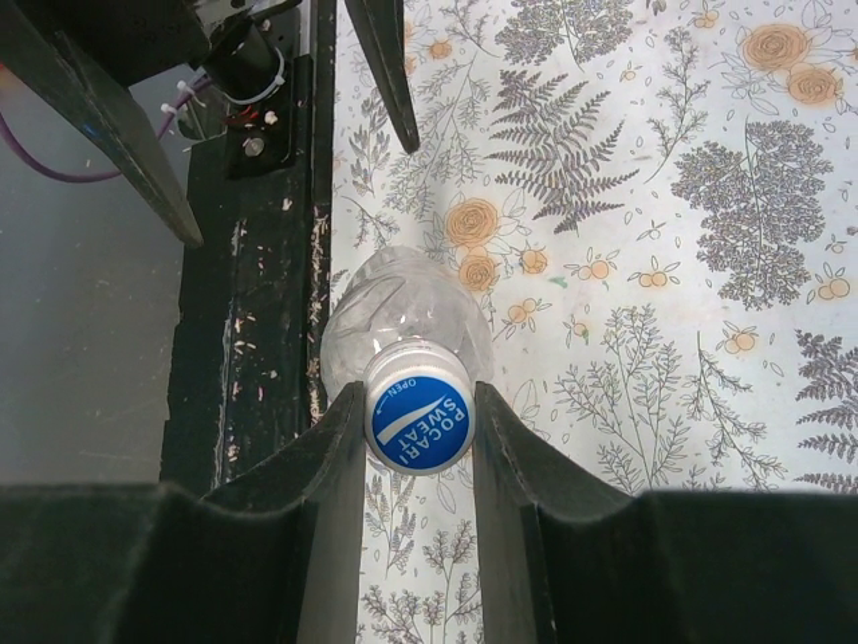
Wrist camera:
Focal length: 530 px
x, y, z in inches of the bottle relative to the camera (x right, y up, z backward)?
-0.6, 0.2, -7.0

